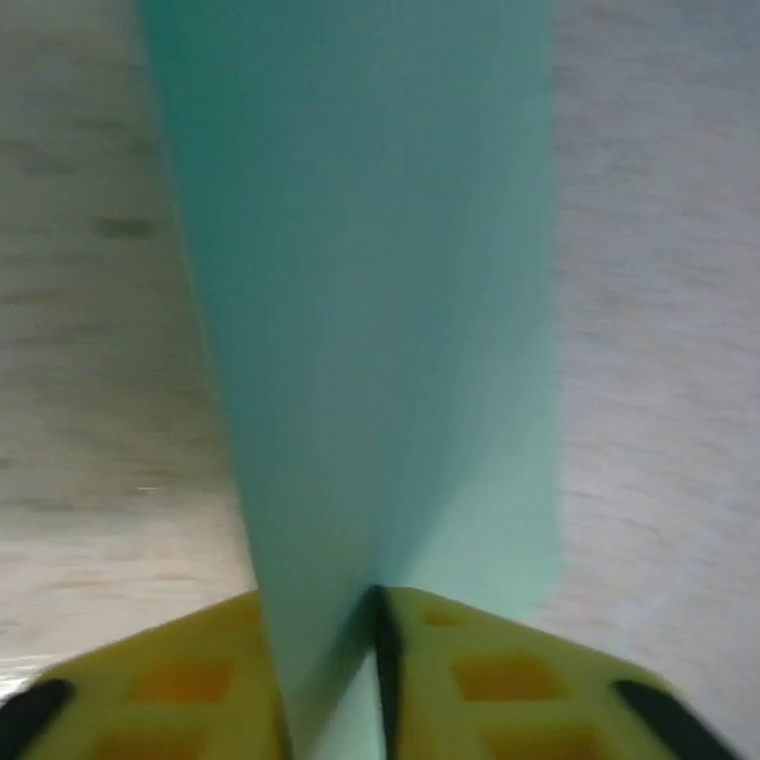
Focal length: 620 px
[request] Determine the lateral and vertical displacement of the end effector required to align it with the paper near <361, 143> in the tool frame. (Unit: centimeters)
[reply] Right 0.4 centimeters, up 6.3 centimeters.
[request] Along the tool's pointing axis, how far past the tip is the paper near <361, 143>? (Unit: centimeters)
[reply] 3.9 centimeters.
